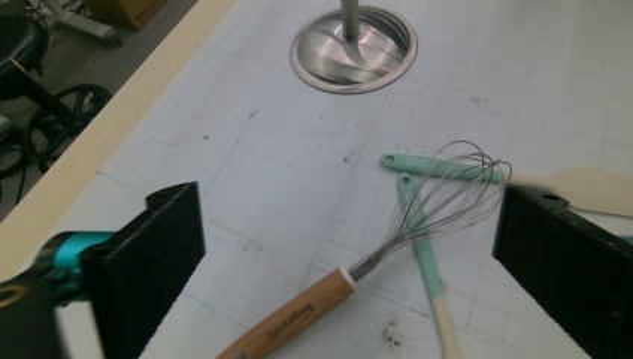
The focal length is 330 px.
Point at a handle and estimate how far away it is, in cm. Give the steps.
Position in the image: (282, 325)
Edge pixels: (278, 308), (296, 334)
Apparent span = √((296 − 278)² + (334 − 308)²) = 32 px
Real span ≈ 2.2 cm
Depth = focal length × real span / apparent span = 330 × 2.2 / 32 = 22.7 cm
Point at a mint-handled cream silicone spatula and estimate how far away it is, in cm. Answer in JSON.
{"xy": [596, 189], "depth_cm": 26.7}
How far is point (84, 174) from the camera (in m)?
0.356
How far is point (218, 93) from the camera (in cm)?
37.9
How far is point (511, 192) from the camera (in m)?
0.089
